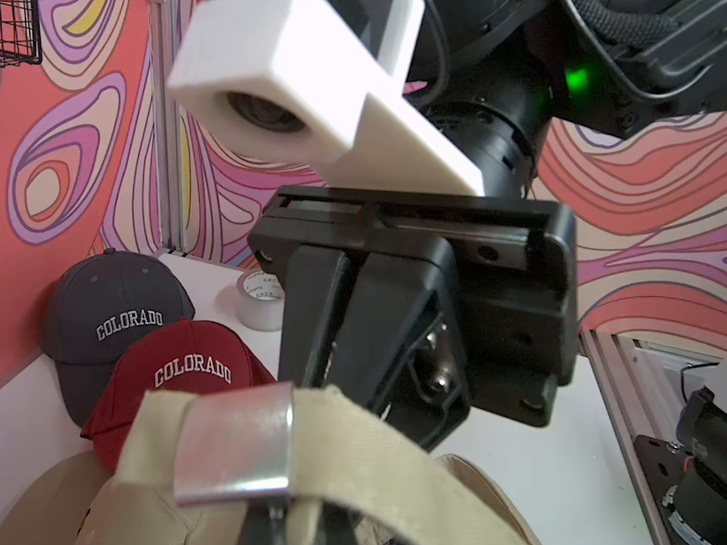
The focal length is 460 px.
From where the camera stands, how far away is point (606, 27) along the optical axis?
19.6 centimetres

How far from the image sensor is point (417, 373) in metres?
0.160

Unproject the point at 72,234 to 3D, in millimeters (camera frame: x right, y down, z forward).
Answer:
(-430, -52, 627)

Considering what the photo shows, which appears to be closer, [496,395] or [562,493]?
[496,395]

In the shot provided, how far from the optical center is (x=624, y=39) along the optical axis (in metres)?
0.196

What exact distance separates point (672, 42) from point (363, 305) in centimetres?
16.3

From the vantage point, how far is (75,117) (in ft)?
1.922

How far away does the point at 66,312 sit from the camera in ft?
1.730

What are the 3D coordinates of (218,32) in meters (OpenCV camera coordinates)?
(-0.033, -0.052, 0.098)

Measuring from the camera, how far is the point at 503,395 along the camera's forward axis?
6.68 inches

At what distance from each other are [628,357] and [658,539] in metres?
0.291

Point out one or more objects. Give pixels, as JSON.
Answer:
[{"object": "beige back strap", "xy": [407, 495]}]

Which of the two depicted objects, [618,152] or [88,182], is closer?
[88,182]

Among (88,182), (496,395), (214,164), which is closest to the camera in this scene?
(496,395)

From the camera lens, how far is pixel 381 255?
0.470 ft

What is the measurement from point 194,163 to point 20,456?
0.522 m

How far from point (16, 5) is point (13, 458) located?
1.553 ft

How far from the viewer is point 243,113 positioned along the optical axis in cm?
10.3
